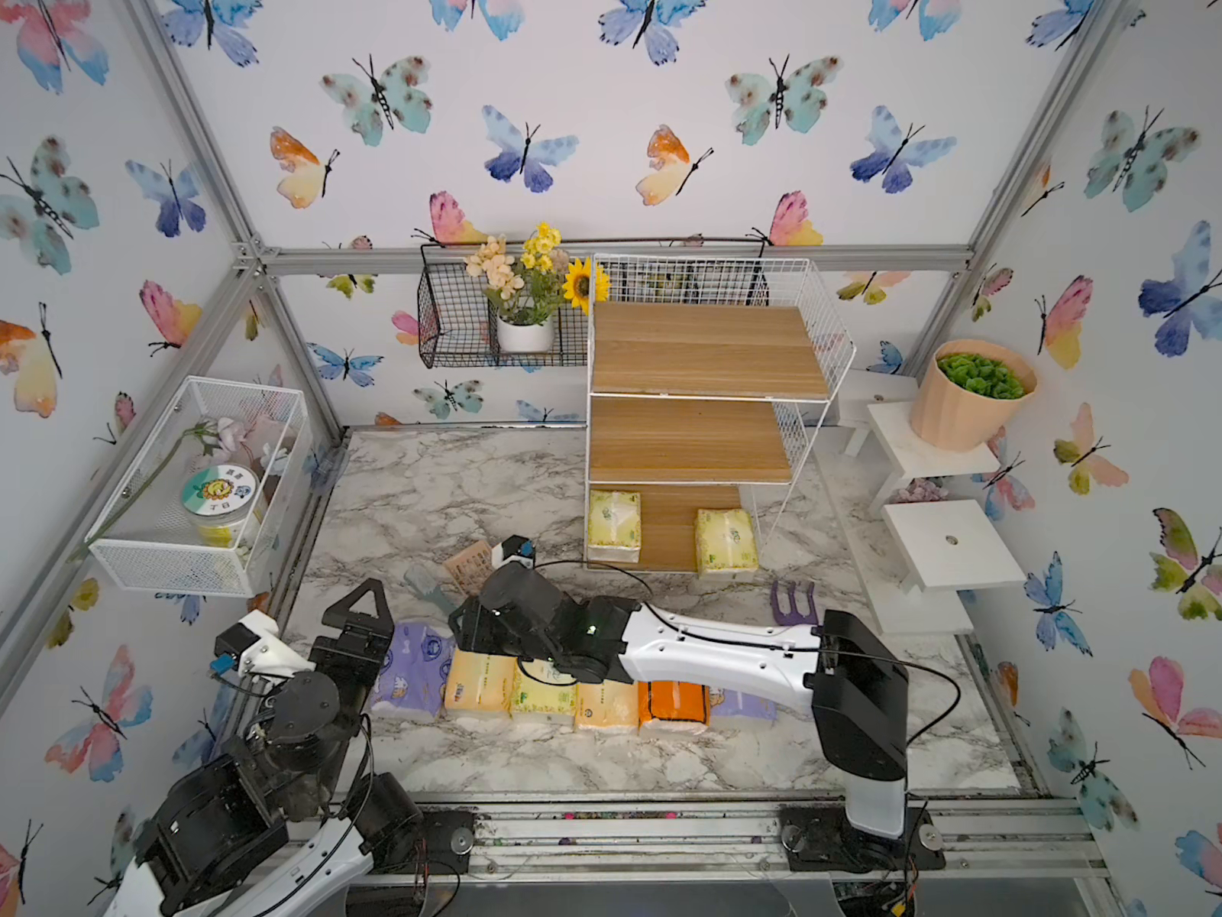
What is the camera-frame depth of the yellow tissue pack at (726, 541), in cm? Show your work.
Opposite edges: (695, 541), (758, 541)
Real span: about 10.6 cm
Apparent span = 758 - 695 = 63 px
Focal length: about 580 px
Distance = focal length * real span / apparent span = 580 * 10.6 / 63 = 97.6 cm
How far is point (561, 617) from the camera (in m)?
0.605
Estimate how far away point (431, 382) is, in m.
1.188
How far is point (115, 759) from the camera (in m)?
0.699
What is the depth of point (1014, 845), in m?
0.756
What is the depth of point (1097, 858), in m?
0.744
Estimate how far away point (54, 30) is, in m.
0.624
